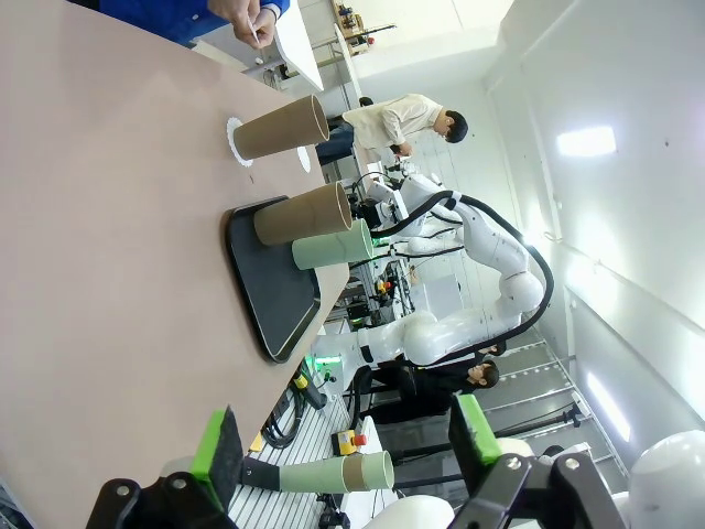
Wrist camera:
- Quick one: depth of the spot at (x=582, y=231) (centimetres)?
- It's 354.2 centimetres away.
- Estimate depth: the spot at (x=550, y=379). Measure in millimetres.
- The camera is 4290 millimetres from the spot at (x=550, y=379).
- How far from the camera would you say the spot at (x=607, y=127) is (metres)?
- 2.589 metres or so.
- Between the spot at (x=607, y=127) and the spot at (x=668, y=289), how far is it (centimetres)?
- Roughly 134.9 centimetres.
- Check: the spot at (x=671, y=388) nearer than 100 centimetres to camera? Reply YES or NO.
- NO
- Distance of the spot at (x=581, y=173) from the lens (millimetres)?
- Estimated at 3276 millimetres.
